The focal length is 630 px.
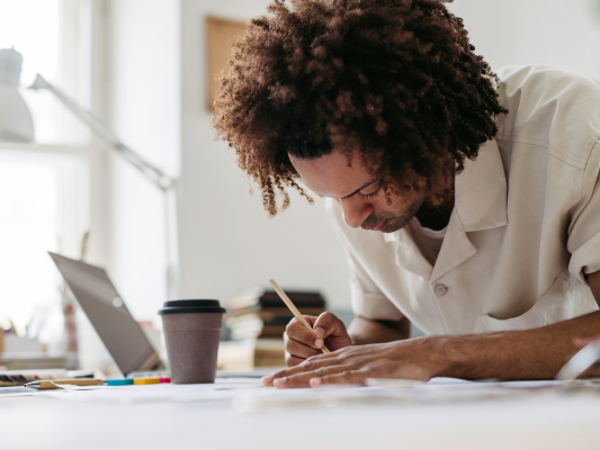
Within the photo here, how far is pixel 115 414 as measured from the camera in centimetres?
48

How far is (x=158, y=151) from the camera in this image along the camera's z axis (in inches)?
116

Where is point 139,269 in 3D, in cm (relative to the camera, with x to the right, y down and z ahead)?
(-76, 21, 296)

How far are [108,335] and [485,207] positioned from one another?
0.73 meters

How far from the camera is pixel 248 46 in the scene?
113 cm

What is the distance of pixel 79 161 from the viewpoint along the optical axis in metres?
3.23

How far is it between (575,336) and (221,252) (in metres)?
2.09

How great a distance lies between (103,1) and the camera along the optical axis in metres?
3.36

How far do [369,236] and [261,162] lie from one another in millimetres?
317

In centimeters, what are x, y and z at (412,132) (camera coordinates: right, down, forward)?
(18, -15, 101)

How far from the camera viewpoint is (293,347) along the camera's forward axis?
1115mm

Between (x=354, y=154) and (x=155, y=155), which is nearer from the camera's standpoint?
(x=354, y=154)

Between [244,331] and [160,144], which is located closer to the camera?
[244,331]

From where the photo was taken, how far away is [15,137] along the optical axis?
168 centimetres

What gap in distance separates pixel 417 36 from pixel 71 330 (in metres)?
1.58

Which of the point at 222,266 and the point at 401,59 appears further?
the point at 222,266

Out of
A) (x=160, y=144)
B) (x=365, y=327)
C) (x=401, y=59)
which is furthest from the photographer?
(x=160, y=144)

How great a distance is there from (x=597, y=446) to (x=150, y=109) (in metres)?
2.91

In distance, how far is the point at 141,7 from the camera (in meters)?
3.07

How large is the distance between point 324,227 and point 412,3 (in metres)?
1.99

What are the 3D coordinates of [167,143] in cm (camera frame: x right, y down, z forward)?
(-60, -37, 287)

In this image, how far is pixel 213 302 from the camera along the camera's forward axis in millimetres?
1006

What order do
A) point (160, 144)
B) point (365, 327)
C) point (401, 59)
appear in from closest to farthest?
point (401, 59), point (365, 327), point (160, 144)
